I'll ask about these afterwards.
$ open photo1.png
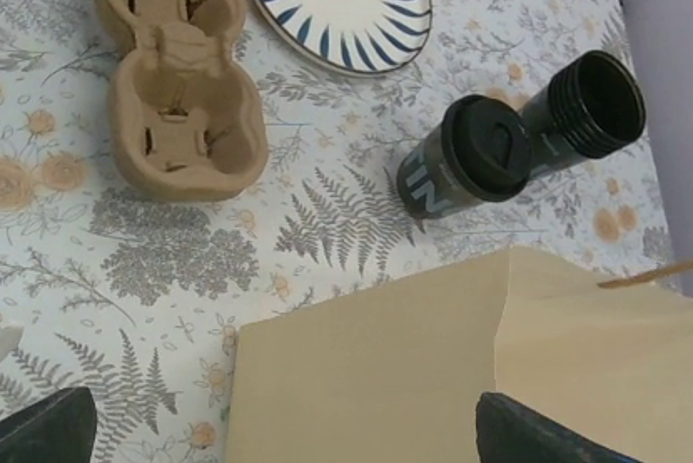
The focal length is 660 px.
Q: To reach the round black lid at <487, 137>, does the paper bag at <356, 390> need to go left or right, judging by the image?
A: right
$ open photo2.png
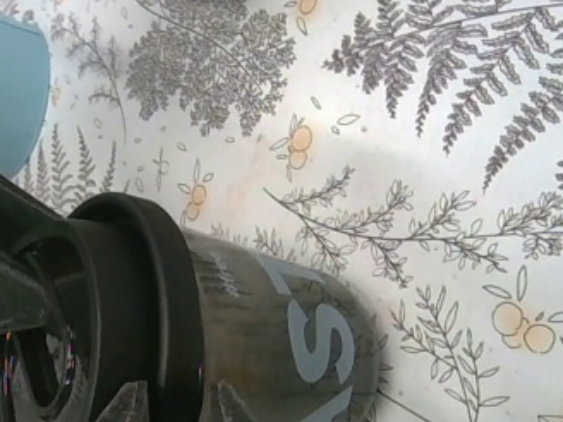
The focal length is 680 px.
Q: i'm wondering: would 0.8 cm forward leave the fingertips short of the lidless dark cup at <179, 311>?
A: yes
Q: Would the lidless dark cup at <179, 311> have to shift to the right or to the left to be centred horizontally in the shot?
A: right
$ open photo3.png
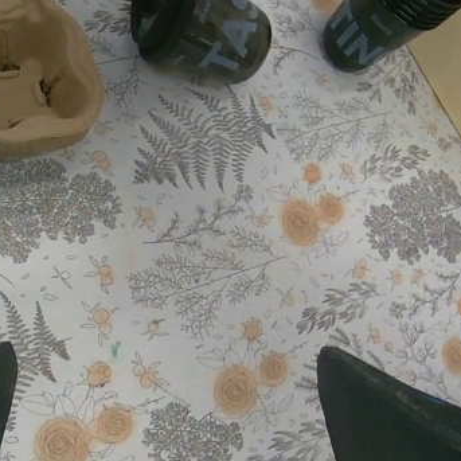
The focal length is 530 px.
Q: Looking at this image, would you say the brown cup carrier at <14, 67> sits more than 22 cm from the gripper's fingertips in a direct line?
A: yes
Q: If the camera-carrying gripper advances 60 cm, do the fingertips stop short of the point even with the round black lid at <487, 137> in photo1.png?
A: no
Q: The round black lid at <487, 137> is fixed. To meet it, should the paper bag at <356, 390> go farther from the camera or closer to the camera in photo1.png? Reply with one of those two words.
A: farther
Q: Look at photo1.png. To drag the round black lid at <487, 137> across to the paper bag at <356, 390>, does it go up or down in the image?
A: down
